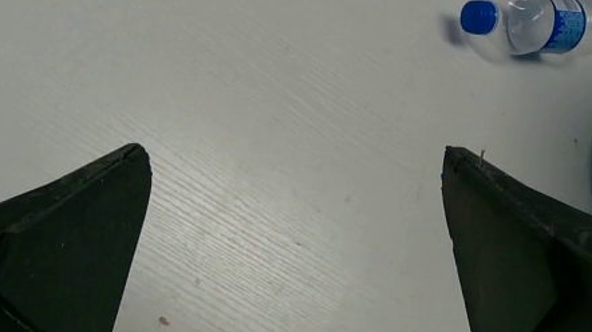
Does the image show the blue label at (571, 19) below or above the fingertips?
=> In the image, the blue label at (571, 19) is above the fingertips.
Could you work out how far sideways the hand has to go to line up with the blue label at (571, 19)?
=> 23.8cm to the right to line up with the blue label at (571, 19).
